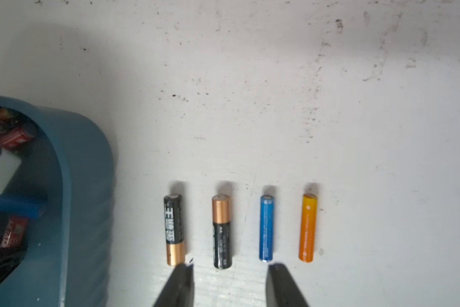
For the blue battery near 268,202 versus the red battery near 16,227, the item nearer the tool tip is the blue battery.
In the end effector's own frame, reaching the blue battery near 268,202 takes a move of 31 mm to the right, 51 mm down and 92 mm forward.
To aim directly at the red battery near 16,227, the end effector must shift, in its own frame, down.
